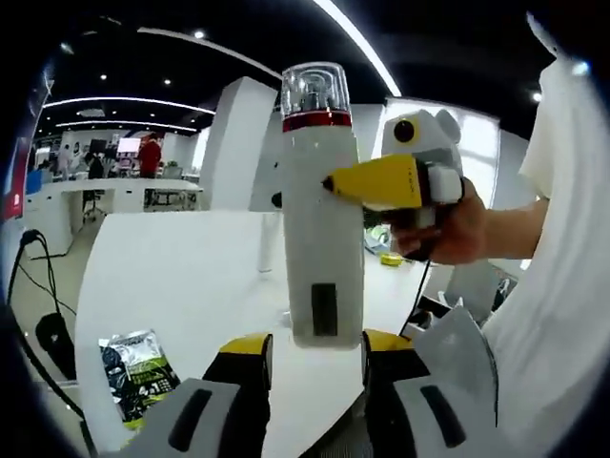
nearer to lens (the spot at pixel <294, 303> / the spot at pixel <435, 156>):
The spot at pixel <294, 303>
